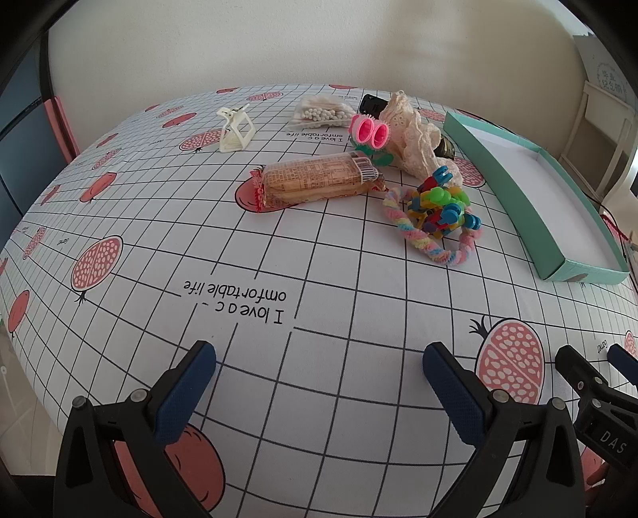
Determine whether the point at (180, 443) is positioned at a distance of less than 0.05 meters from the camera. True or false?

false

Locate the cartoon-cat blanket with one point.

This photo doesn't show any cartoon-cat blanket.

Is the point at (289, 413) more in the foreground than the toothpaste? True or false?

I'd need a view that shows the toothpaste, and this one doesn't.

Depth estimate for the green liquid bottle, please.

The camera can't see the green liquid bottle from here.

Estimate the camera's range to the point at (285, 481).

0.079 meters

